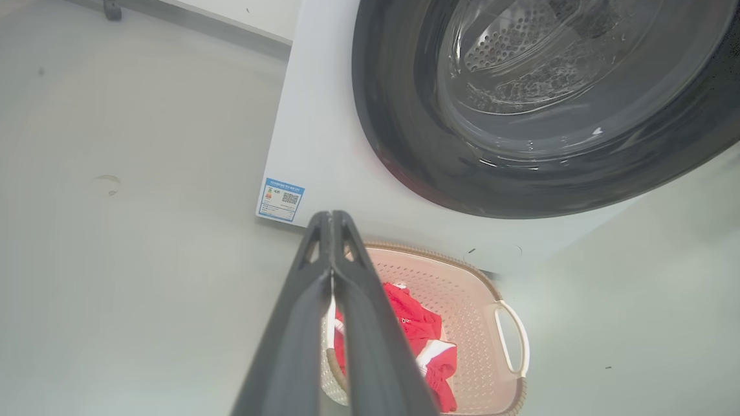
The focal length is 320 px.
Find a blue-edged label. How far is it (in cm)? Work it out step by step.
Pixel: (280, 195)
Edge pixels: (262, 196), (297, 206)
Span in the image = √((297 − 262)² + (206 − 196)²) = 36 px
Physical span ≈ 6.6 cm
Distance = focal length × physical span / span in the image = 320 × 6.6 / 36 = 58.7 cm
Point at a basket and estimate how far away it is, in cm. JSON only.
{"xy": [455, 292], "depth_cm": 58.7}
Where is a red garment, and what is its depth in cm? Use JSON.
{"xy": [421, 323], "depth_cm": 54.2}
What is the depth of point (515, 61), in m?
0.377
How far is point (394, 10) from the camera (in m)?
0.303
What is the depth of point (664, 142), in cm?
33.8
